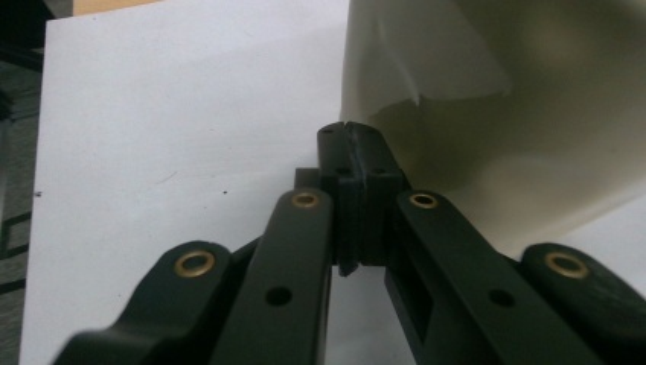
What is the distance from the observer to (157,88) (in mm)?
171

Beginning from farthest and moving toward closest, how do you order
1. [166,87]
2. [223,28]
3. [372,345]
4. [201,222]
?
[223,28]
[166,87]
[201,222]
[372,345]

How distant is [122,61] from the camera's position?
0.180 m

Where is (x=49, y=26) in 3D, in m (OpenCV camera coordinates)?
(-0.163, -0.093, 0.195)

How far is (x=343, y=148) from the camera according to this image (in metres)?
0.098

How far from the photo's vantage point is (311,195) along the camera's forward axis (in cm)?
8.1

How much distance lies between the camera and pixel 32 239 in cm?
13.1

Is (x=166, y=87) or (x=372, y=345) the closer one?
(x=372, y=345)

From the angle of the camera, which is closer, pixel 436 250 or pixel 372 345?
pixel 436 250

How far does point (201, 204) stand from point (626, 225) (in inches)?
7.03

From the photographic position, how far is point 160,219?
0.136 metres

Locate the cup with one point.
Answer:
(494, 114)

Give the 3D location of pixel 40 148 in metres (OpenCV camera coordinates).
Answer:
(-0.132, -0.016, 0.153)

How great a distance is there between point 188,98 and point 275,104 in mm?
45

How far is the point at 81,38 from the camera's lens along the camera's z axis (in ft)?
0.620

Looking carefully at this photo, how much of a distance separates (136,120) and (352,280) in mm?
127

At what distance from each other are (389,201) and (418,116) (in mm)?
25

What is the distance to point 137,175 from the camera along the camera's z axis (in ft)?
0.478
